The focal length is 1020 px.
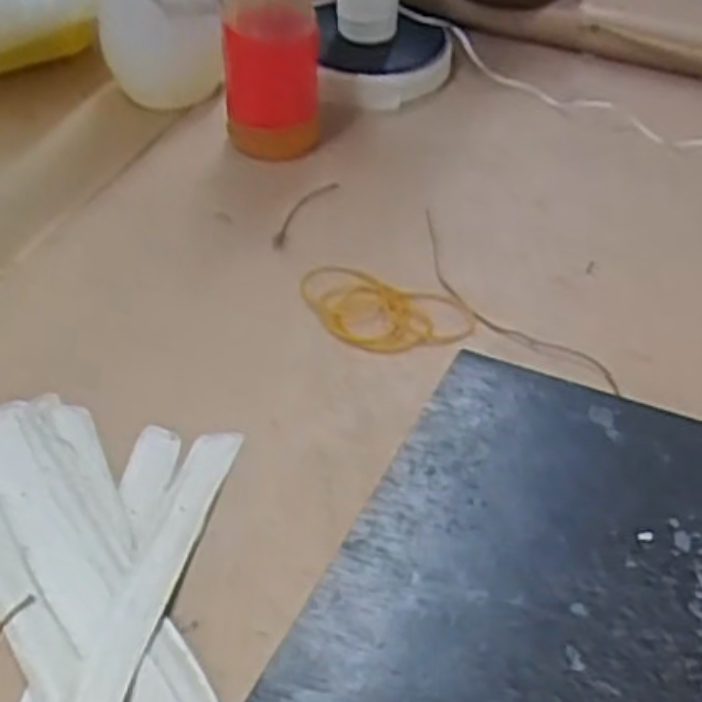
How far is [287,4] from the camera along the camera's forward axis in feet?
1.784

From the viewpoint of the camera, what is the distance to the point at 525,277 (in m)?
0.508

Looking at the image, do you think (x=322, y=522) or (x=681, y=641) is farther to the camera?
(x=322, y=522)

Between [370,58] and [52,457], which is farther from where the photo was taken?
[370,58]

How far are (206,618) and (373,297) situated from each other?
0.193 meters

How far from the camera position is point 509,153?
0.609m

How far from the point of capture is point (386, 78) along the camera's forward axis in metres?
0.638

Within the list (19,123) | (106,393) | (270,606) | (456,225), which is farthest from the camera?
(19,123)

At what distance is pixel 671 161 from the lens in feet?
1.996

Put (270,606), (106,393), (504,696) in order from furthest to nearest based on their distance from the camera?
1. (106,393)
2. (270,606)
3. (504,696)

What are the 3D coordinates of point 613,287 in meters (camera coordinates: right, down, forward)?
(0.130, -0.032, 0.504)

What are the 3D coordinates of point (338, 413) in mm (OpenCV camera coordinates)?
(-5, 27, 433)

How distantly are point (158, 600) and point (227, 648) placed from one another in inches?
1.18

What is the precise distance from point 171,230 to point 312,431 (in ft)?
0.547

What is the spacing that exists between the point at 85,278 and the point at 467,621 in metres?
0.269

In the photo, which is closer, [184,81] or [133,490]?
[133,490]

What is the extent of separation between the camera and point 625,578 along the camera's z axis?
0.335 m

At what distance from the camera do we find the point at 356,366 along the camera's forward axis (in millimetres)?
454

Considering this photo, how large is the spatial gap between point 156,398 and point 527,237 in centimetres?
21.7

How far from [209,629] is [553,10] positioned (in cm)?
51.2

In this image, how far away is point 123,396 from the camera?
0.432 metres

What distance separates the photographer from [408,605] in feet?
1.079

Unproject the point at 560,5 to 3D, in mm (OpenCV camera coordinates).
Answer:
(139, -228, 691)
